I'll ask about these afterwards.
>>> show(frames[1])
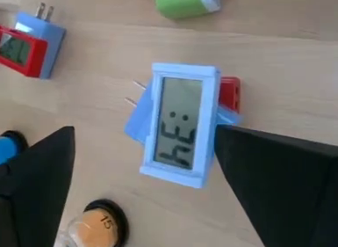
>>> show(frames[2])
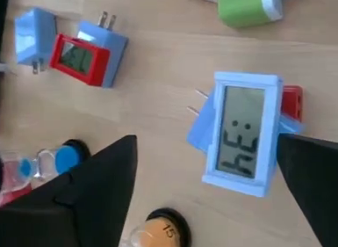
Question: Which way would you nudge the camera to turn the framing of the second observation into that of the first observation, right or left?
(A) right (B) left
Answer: A

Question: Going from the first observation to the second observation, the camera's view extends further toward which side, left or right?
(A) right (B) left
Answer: B

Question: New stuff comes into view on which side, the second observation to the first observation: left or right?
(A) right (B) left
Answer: A

